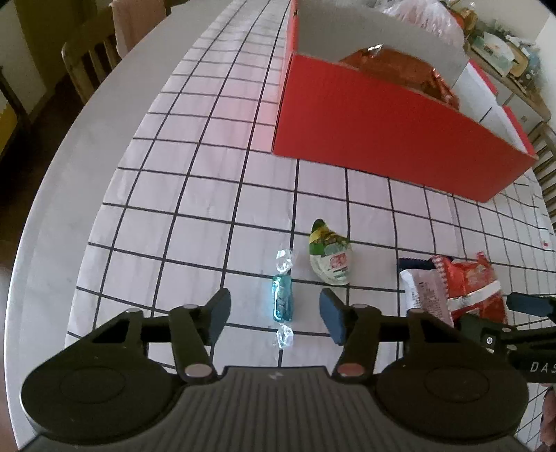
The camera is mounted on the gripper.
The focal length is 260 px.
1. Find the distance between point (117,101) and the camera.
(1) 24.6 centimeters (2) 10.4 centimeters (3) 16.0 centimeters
1
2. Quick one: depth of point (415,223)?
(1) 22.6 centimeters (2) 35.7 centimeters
1
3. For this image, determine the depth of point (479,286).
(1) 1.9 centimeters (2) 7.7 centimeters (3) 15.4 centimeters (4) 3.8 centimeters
3
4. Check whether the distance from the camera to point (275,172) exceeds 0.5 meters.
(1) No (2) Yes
1
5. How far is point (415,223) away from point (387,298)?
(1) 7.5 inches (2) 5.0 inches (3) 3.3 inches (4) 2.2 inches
3
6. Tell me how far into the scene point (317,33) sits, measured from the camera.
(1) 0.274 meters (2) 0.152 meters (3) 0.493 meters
1
